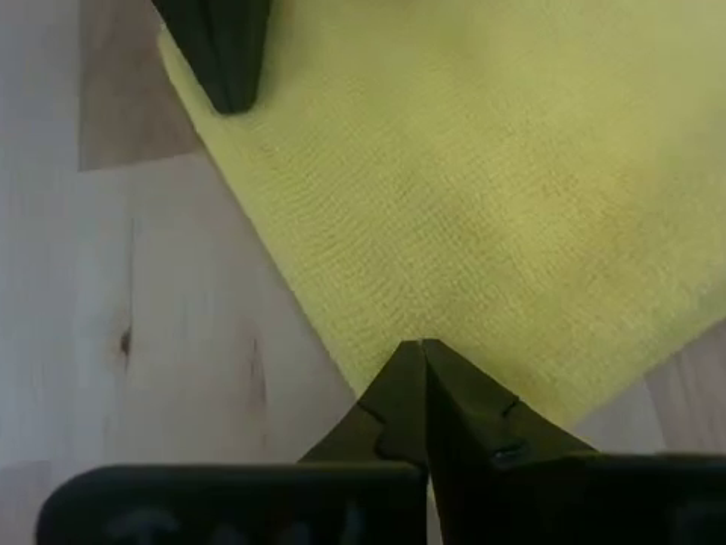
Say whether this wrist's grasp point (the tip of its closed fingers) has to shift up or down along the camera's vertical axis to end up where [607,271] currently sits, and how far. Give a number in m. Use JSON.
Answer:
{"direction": "up", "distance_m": 0.019}

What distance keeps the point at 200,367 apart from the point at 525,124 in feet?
0.34

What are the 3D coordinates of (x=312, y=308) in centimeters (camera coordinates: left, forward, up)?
(1.2, 12.0, -0.9)

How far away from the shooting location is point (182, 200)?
0.13 metres

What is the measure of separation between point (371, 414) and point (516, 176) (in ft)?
0.26

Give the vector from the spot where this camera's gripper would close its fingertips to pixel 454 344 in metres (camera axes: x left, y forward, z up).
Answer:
(-0.010, 0.004, 0.003)

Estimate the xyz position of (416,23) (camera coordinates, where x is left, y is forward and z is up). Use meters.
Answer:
(-0.015, 0.137, 0.070)

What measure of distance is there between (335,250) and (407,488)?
89 mm

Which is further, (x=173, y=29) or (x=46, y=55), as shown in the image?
(x=46, y=55)

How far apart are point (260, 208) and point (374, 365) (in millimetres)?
50

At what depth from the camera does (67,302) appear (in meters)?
0.13

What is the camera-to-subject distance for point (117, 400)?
12.0 cm

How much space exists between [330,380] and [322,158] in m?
0.06

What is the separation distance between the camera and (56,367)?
0.12 metres

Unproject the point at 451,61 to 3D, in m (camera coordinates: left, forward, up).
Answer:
(-0.024, 0.134, 0.058)

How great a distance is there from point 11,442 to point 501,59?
0.523ft

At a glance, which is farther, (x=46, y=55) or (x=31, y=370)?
(x=46, y=55)

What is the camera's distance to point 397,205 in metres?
0.12

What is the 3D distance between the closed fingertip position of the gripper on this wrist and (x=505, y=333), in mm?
23

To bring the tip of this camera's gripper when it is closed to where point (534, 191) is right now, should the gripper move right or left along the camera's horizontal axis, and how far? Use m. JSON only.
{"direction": "right", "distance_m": 0.032}

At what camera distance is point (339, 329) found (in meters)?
0.12

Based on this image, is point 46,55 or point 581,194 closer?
point 581,194

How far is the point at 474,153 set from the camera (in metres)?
0.13

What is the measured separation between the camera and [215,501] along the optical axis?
0.116 feet

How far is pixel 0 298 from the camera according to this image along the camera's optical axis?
13.0 cm
